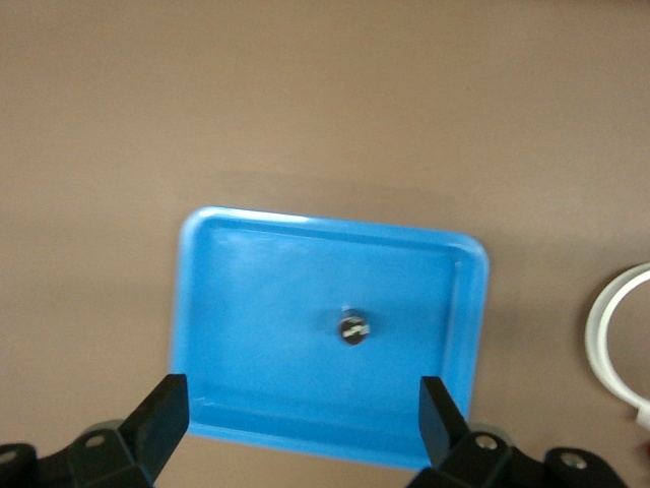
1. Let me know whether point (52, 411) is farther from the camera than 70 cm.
no
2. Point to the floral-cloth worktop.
I can't tell, because I don't see any floral-cloth worktop.
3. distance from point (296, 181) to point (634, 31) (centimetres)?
39.0 cm
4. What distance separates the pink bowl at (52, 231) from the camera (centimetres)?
I can't answer that: there isn't a pink bowl in the photo.
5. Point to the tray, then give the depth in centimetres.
(253, 294), 46.2 cm
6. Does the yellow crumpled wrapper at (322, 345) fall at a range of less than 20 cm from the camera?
This photo doesn't show any yellow crumpled wrapper.
